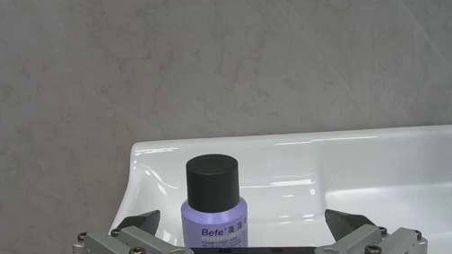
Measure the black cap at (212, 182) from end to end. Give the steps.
Real size ≈ 3.8 cm
Opposite edges: (211, 154), (214, 211)
Size in pixels = √((214 - 211)² + (211 - 154)²) = 57 px
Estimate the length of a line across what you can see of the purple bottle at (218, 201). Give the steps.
Real size ≈ 3.8 cm
Opposite edges: (186, 201), (244, 201)
Size in pixels = 244 - 186 = 58 px
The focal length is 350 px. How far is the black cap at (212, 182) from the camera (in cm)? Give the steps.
Depth = focal length · real size / size in pixels = 350 · 3.8 / 57 = 23.3 cm
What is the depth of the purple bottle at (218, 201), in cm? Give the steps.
Depth = focal length · real size / size in pixels = 350 · 3.8 / 58 = 22.9 cm
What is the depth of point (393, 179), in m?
0.427
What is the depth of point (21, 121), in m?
0.408
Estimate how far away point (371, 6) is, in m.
0.390
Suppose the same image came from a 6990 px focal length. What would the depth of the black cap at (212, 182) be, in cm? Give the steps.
Depth = focal length · real size / size in pixels = 6990 · 3.8 / 57 = 466.0 cm
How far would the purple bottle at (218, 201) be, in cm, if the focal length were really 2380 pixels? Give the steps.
Depth = focal length · real size / size in pixels = 2380 · 3.8 / 58 = 155.9 cm
